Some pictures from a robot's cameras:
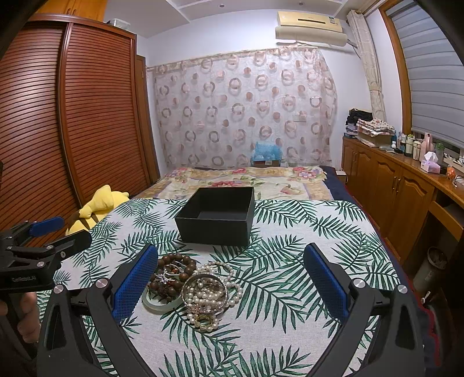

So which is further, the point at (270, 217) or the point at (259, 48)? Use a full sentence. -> In terms of distance to the camera, between the point at (270, 217) and the point at (259, 48) the larger belongs to the point at (259, 48).
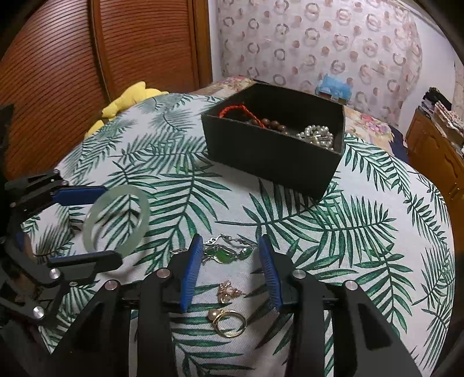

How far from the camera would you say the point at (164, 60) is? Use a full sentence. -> The point at (164, 60) sits 3 feet from the camera.
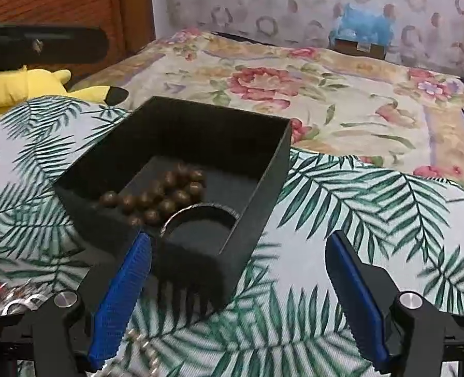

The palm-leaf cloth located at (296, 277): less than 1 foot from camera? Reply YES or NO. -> YES.
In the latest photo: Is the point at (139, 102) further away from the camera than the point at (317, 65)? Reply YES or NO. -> NO.
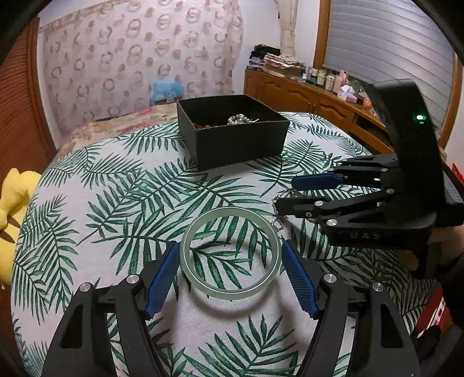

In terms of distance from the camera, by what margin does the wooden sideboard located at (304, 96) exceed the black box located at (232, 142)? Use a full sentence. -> The front-to-back separation from the black box located at (232, 142) back to the wooden sideboard located at (304, 96) is 3 feet.
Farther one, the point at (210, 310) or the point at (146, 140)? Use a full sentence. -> Out of the point at (210, 310) and the point at (146, 140), the one further from the camera is the point at (146, 140).
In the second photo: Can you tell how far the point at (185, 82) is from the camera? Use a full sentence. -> The scene depth at the point at (185, 82) is 4 feet.
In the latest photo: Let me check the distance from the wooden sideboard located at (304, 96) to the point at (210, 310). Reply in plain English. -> Straight-line distance, the wooden sideboard located at (304, 96) to the point at (210, 310): 5 feet.
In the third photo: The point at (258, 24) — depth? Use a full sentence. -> The image puts the point at (258, 24) at a depth of 6 feet.
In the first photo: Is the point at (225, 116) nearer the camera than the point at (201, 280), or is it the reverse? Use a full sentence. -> The point at (225, 116) and the point at (201, 280) differ in depth, and the closer of them is the point at (201, 280).
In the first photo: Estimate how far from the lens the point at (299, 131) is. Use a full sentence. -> From where the picture was taken, the point at (299, 131) is about 6 feet away.
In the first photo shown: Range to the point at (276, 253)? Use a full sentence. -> In camera coordinates, the point at (276, 253) has a depth of 1 foot.
